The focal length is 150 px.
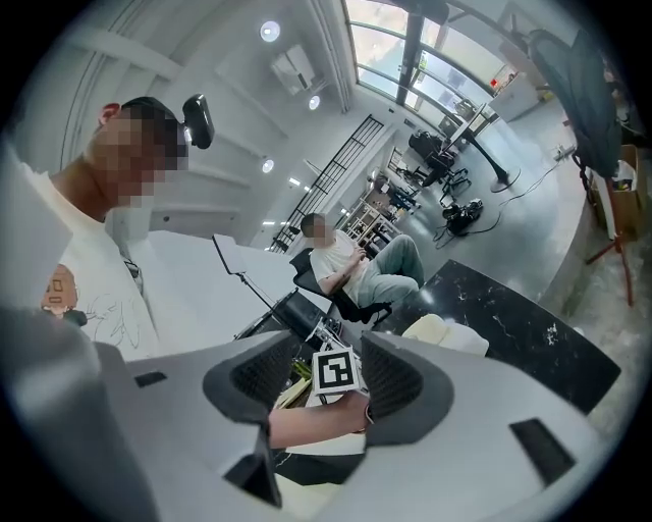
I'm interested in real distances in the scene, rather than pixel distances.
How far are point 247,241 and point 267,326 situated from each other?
264.63 inches

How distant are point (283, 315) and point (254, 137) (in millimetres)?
6449

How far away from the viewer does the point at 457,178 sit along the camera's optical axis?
2.11 meters

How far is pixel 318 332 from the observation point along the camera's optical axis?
555 mm

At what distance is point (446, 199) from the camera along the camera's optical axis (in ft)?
7.35

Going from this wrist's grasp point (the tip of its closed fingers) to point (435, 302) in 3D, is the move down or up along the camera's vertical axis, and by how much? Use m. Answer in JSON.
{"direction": "down", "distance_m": 0.068}

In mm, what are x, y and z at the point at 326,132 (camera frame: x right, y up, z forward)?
(50, 5718, 5845)

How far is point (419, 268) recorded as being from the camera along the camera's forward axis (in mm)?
1035

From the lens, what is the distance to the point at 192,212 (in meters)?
4.86

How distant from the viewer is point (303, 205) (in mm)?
6989

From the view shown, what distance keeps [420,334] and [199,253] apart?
130.85 inches

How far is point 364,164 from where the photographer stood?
5.87 m

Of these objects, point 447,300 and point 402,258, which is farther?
point 402,258

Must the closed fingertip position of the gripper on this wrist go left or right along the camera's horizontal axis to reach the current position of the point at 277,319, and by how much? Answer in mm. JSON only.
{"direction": "left", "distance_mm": 547}

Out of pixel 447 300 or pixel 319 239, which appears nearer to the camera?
pixel 447 300

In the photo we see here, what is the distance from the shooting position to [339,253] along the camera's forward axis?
1.16 meters

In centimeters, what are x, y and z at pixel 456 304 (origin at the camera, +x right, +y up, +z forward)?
(31.1, -10.8, 29.4)

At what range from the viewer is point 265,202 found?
22.488 ft

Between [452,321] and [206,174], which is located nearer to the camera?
[452,321]

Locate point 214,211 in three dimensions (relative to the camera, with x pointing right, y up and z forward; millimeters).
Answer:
(-4865, 2069, 5793)

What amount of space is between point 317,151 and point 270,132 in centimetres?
223.5

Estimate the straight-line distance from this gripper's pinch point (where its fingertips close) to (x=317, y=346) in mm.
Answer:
1892

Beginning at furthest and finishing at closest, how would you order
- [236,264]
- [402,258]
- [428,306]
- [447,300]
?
[236,264]
[402,258]
[428,306]
[447,300]

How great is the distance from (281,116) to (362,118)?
3407 millimetres

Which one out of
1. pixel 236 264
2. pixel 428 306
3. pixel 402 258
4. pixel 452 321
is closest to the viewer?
pixel 452 321

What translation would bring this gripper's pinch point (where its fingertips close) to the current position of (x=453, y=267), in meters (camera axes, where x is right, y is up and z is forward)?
(0.400, 0.026, 0.287)

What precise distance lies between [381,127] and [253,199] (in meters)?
6.60
